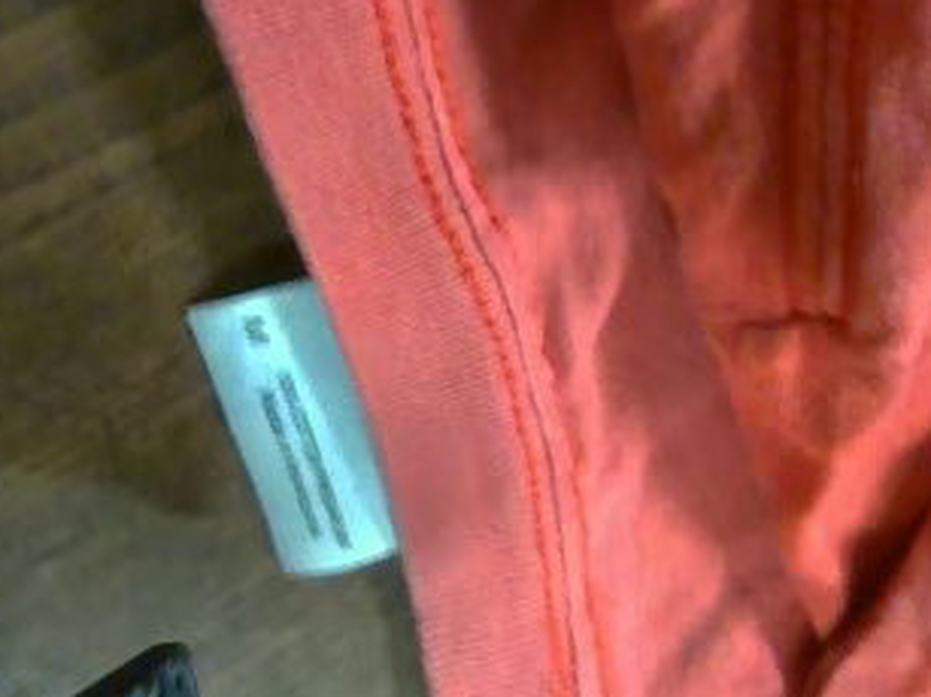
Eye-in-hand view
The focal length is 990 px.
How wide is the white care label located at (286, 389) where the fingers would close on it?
1.5 centimetres.
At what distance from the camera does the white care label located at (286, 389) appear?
10.9 centimetres.
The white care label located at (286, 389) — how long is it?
3.4 centimetres.
